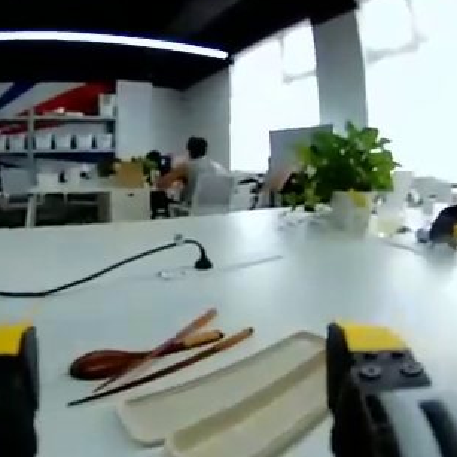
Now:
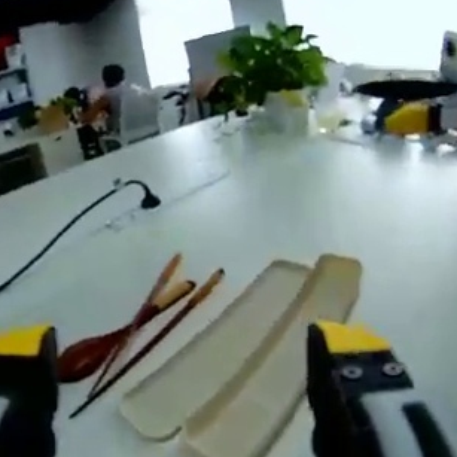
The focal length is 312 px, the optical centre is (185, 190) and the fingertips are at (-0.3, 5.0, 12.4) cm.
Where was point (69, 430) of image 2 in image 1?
[64, 415]
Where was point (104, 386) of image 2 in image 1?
[112, 390]
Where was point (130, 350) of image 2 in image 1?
[145, 370]
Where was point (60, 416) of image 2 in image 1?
[46, 411]
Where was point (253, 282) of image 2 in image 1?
[277, 343]
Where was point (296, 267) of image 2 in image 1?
[320, 339]
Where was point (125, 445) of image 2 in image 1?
[115, 442]
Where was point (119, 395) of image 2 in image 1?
[123, 400]
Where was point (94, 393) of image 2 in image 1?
[100, 393]
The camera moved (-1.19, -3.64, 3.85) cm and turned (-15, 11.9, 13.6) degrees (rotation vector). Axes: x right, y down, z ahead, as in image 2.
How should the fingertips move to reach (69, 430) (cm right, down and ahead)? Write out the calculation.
In image 1: (64, 415)
Lens distortion: too large to triangulate
Estimated depth ≈ 18.2 cm
Right of the camera ≈ -9.3 cm
Down from the camera ≈ 19.3 cm
Offset = (right, down, depth) - fingertips = (-9.3, 19.3, 18.2) - (-0.3, 5.0, 12.4) = (-9.0, 14.3, 5.8) cm
Is that point where the fingertips would close? no
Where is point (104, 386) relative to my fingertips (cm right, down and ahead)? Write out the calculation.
In image 1: (112, 390)
Lens distortion: large, but it has little effect on this depth
With the camera's turn undone = (112, 390) rotated by (15, -11.9, -13.6) degrees = (92, 314)
Shift in y = 314 - 386 = -72 px
Pixels from centre = 314 - 190 = 124 px
Depth = (focal length · move down - pixels from centre · move ahead) / shift = (312 · (-3.64) - 124 · 3.85) / (-72) = (-1135.68 - 477.4) / (-72) = -1613.08 / (-72) = 22.4 cm
Right of the camera ≈ -6.9 cm
Down from the camera ≈ 16.8 cm
Offset = (right, down, depth) - fingertips = (-6.9, 16.8, 22.4) - (-0.3, 5.0, 12.4) = (-6.6, 11.8, 10.0) cm
Is that point where the fingertips would close? no
